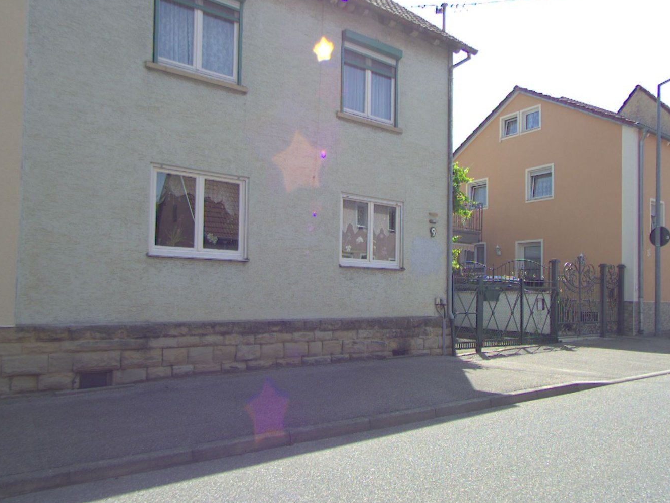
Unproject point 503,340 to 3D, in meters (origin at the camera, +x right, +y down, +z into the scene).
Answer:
(4.34, 2.22, 13.06)

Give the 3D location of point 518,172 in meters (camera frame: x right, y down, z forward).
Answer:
(6.72, -2.78, 18.92)

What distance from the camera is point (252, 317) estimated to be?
8.04 meters

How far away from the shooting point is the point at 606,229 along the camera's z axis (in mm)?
16298

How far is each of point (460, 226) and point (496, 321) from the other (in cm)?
716

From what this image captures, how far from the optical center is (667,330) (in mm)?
15807

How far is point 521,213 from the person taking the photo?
18742 mm

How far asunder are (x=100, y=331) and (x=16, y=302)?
106 cm

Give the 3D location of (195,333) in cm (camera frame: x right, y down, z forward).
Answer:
(-212, 120, 738)

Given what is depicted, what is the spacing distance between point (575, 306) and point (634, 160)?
4686mm

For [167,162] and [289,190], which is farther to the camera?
[289,190]

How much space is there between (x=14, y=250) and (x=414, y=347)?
23.8ft

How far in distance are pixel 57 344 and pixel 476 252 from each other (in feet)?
56.0

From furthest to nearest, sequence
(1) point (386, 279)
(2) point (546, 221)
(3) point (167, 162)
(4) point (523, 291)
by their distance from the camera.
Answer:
1. (2) point (546, 221)
2. (4) point (523, 291)
3. (1) point (386, 279)
4. (3) point (167, 162)

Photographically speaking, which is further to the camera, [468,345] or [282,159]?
[468,345]

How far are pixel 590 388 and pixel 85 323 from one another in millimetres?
7395

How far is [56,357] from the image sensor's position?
618 cm

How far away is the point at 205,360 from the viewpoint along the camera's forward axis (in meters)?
7.47

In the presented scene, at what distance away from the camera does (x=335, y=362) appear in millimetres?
8938

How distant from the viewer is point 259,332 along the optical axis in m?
8.08

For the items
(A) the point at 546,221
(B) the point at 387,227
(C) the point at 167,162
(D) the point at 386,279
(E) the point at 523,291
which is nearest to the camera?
(C) the point at 167,162

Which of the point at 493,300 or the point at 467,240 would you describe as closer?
the point at 493,300

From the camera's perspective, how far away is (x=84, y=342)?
254 inches
